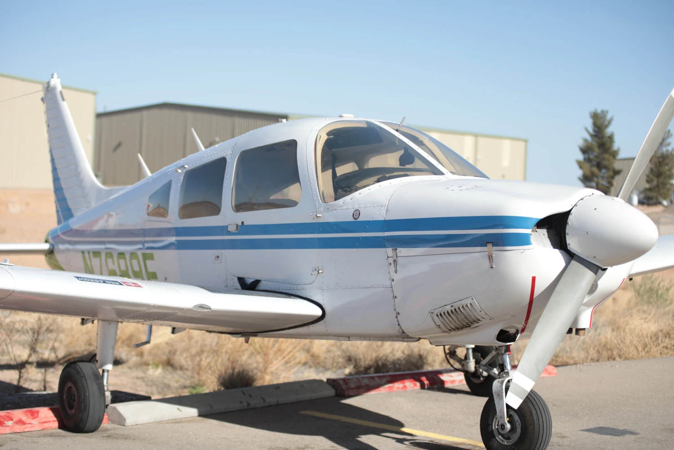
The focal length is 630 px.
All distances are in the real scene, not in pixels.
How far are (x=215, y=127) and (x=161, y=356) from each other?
2781 cm

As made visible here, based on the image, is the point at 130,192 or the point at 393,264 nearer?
the point at 393,264

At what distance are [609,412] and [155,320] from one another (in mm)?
4364

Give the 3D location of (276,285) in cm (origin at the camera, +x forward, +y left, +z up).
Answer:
(537, 51, -51)

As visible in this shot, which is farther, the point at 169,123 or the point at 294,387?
the point at 169,123

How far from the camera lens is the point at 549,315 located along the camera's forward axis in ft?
13.1

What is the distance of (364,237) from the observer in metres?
4.69

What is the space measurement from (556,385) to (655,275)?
16.7m

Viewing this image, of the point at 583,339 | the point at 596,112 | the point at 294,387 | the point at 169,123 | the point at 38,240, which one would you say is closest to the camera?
the point at 294,387

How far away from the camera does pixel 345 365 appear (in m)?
9.83

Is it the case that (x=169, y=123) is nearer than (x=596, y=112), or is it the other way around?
(x=169, y=123)

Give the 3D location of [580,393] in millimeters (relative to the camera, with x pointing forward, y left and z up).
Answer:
(7074, -2732, -1881)

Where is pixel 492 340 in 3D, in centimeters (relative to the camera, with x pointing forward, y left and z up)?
(433, -106, -79)

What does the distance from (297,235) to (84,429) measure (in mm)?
2514

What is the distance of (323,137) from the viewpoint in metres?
5.32

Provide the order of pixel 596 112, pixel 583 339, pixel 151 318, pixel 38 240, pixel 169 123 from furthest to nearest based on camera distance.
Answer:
pixel 596 112
pixel 169 123
pixel 38 240
pixel 583 339
pixel 151 318

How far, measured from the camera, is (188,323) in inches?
209

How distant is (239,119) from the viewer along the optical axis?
35.9 m

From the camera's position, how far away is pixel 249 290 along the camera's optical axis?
560 centimetres

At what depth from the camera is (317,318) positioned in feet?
16.6

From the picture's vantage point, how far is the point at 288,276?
5266 millimetres

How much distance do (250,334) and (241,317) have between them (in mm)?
849

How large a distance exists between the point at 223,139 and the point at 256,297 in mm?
32964
